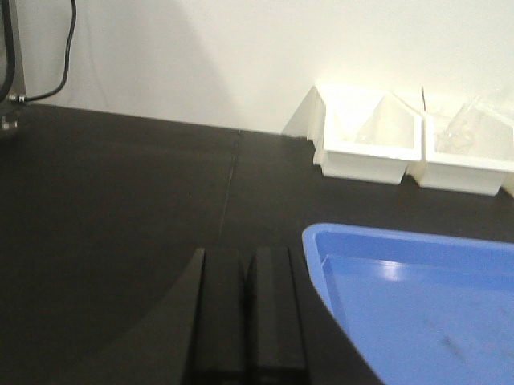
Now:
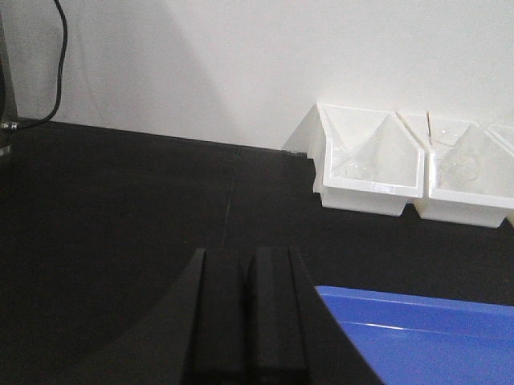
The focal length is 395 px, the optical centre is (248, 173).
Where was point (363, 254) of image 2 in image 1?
[363, 211]
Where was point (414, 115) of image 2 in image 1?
[410, 96]
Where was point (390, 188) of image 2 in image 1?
[389, 152]
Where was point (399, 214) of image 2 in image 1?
[398, 182]
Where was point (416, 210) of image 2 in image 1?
[415, 180]
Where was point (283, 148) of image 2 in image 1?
[283, 132]
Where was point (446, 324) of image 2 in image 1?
[447, 261]
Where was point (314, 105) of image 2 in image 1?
[313, 86]
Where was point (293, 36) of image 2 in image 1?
[292, 18]
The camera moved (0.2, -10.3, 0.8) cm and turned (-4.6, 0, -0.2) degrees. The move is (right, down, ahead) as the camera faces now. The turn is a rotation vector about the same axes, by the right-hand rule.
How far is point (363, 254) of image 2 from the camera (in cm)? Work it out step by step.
In image 1: (363, 211)
Lens distortion: small
Without the rotation = (363, 211) rotated by (4.6, 0, 0.2) degrees = (362, 180)
Parallax in y = 180 - 254 = -74 px
Pixels from centre = 180 - 173 = 7 px
Depth = (focal length · move down - pixels from centre · move ahead) / parallax = (395 · (-10.3) - 7 · 0.8) / (-74) = (-4068.5 - 5.6) / (-74) = -4074.1 / (-74) = 55.1 cm
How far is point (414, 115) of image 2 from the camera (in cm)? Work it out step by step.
In image 1: (410, 96)
Lens distortion: small
Without the rotation = (410, 96) rotated by (4.6, 0, 0.2) degrees = (413, 63)
Parallax in y = 63 - 115 = -52 px
Pixels from centre = 63 - 173 = -110 px
Depth = (focal length · move down - pixels from centre · move ahead) / parallax = (395 · (-10.3) - (-110) · 0.8) / (-52) = (-4068.5 - (-88)) / (-52) = -3980.5 / (-52) = 76.5 cm
